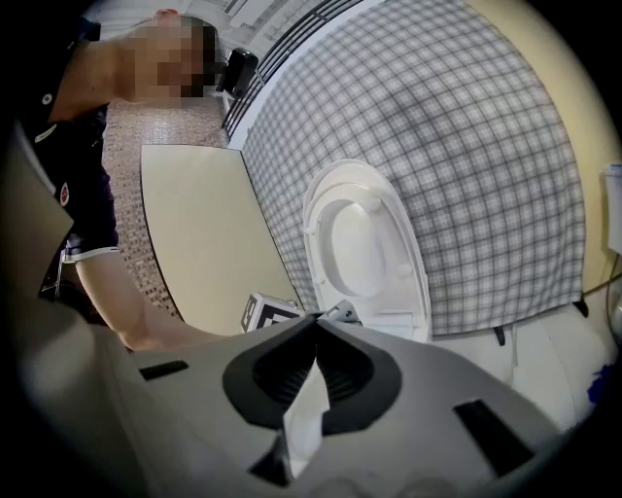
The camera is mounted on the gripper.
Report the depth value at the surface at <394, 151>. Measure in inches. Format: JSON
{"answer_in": 17.9}
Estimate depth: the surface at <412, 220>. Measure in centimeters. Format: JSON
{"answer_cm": 50.3}
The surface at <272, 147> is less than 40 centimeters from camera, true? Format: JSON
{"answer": false}
